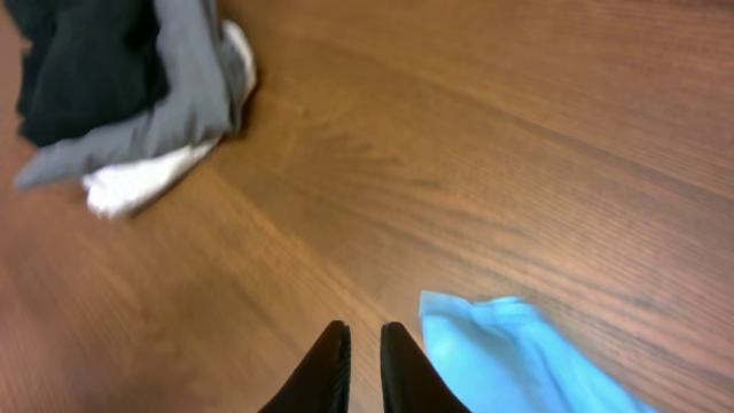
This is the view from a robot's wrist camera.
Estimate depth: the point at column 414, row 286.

31.8 cm

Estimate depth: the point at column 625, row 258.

27.3 cm

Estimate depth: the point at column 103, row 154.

41.2 cm

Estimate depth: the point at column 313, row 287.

34.8 cm

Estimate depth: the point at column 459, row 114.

35.9 cm

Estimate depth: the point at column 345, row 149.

38.9 cm

